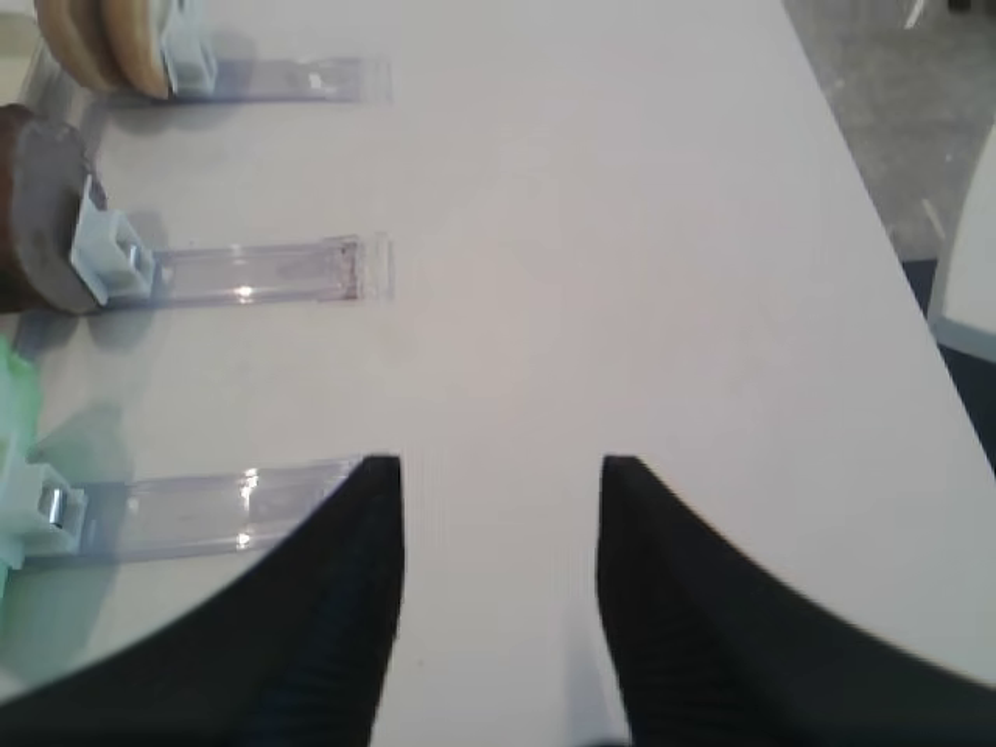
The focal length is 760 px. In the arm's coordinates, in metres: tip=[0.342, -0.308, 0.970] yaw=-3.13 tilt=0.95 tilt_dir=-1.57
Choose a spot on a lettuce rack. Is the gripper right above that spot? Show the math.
Lettuce rack: at (232, 508)
Going straight down, the gripper lands at: (492, 694)
Error right in the image ≈ -0.110 m
Error up in the image ≈ 0.072 m
Image right, in the arm's axes = (cos(yaw), sin(yaw)) = (cos(-3.13), sin(-3.13)) = (-1.000, -0.012)
Image up, in the arm's axes = (-sin(yaw), cos(yaw)) = (0.012, -1.000)
Move = error right · image right + error up · image up = -0.110 · (-1.000, -0.012) + 0.072 · (0.012, -1.000) = (0.111, -0.071) m
Target = tip + move = (0.342, -0.308) + (0.111, -0.071) = (0.453, -0.379) m
Distance to move = √(0.111² + (-0.071)²) = 0.132 m
Lined up (within 0.02 m)? 0.132 ≥ 0.02, so no
